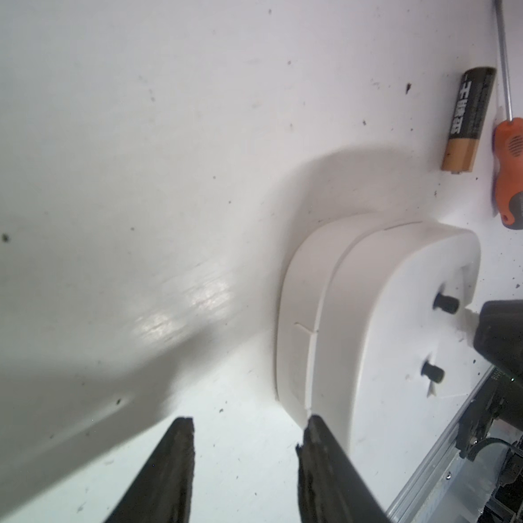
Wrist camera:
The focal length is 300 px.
the black-and-copper battery at (476, 81) ahead of fingertips along the gripper's pointing direction: 0.112 m
the black-and-copper battery at (476, 81) lateral side vs the fingertips: right
gripper lateral delta to the screwdriver at (518, 192): 0.190 m to the right
approach-axis distance from fingertips to the screwdriver at (518, 192): 0.148 m
